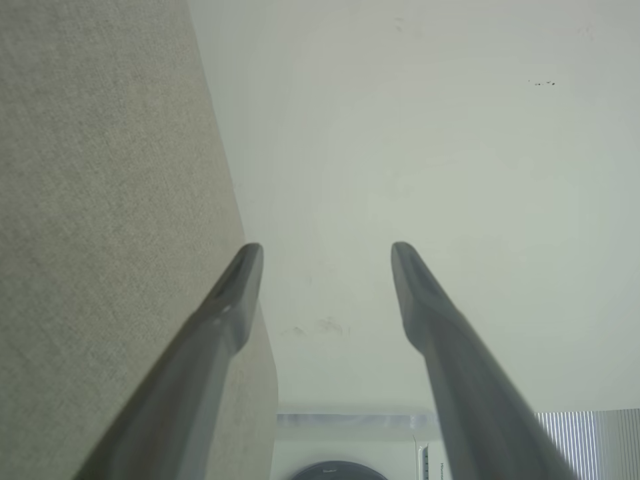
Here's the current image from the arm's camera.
[request] From the camera's viewpoint, is the point at 297,32 closer in than the point at 105,97?
[reply] no
[request] Please tell me the depth of the point at 292,72 as seen from the camera.
[reply] 0.526 metres
[request] Please compute the straight-line distance between the point at 371,163 and the point at 24,247.
[reply] 0.547 metres
[request] Estimate the camera's range to the point at 265,417.
[reply] 0.505 metres
[request] camera to the point at 371,163 distance pls
[reply] 0.618 metres
[request] Please tell me whether the point at 24,247 or the point at 77,41 is farther from the camera.
[reply] the point at 77,41
